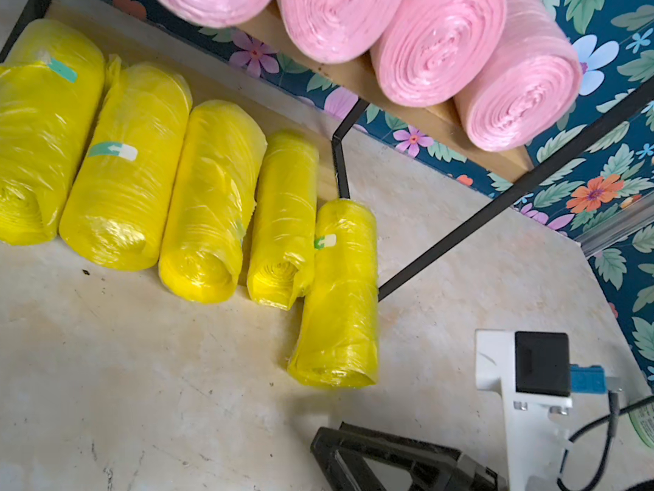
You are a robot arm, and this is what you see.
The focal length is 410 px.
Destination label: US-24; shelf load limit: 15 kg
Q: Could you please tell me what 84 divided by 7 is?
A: 84 divided by 7 is 12.
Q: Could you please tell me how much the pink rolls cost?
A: I can't tell the price of the pink rolls from this photo.
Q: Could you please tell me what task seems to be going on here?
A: The gripper seems to be handling or sorting rolls of thin plastic, perhaps bags, on and around a shelf.
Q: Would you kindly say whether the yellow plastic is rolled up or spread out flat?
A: Rolled up
Q: depth of the yellow rolls at 128,165
(in inches) Answer in JSON.
A: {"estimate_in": 9.3}
Q: Okay, and how long is the yellow rolls at 128,165? (in inches) Answer in JSON.
A: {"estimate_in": 5.3}
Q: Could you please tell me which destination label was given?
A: The destination label given is US-24.
